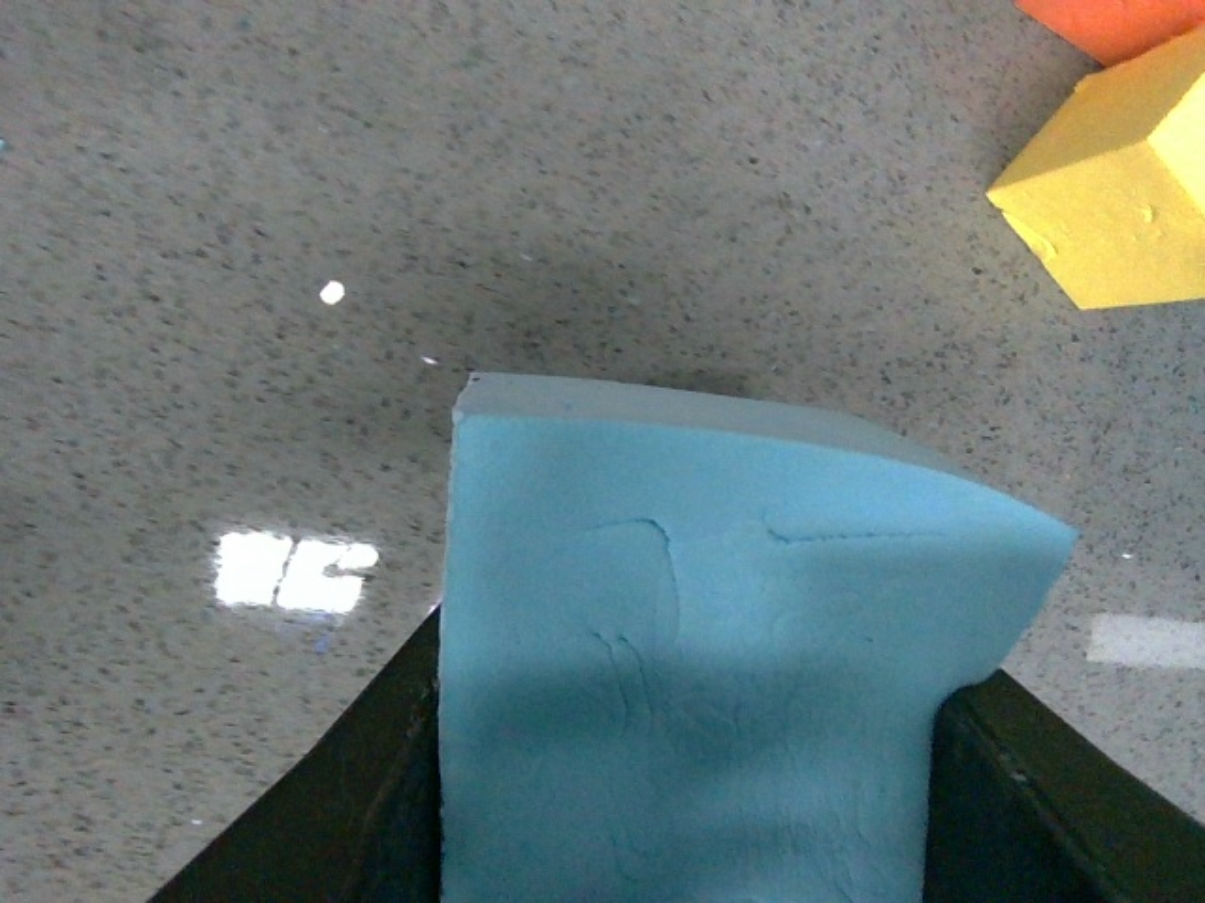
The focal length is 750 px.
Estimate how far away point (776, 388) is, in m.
0.250
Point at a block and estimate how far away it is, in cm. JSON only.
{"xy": [722, 602], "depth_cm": 7.3}
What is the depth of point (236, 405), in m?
0.216
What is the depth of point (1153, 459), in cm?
28.4
